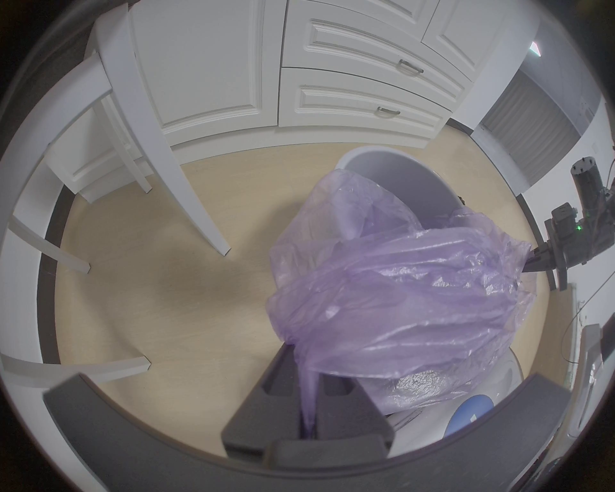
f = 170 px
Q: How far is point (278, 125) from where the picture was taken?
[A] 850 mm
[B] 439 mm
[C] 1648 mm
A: [B]
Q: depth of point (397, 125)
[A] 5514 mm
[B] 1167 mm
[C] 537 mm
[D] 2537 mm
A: [C]
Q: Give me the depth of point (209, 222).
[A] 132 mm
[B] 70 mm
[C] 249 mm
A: [C]
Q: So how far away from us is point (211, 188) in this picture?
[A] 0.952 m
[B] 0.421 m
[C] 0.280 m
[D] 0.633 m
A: [B]
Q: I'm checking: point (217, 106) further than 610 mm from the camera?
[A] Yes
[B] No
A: [B]
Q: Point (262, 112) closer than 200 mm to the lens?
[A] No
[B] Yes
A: [A]
